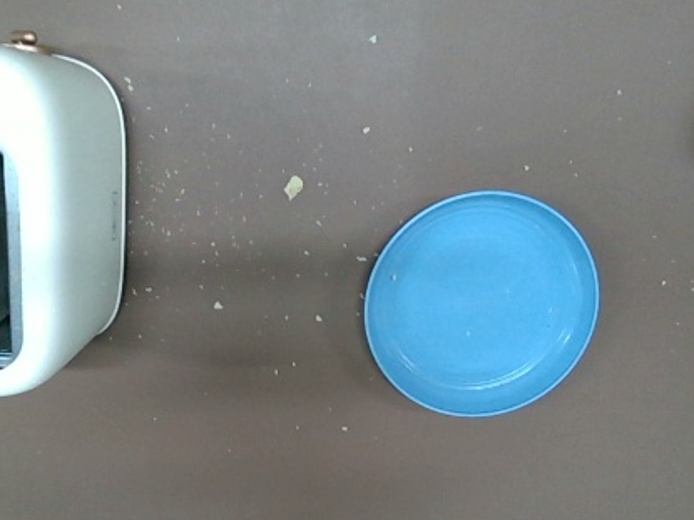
Which edge of the photo, left or right, is the toaster seen at <19, 127> nearer to? left
Which way should the toaster seen at <19, 127> be pushed to move it toward the middle of the photo, right or left? right
Which way should the camera pan to push the blue plate seen at <480, 303> further from the centre of the view, left or right? left
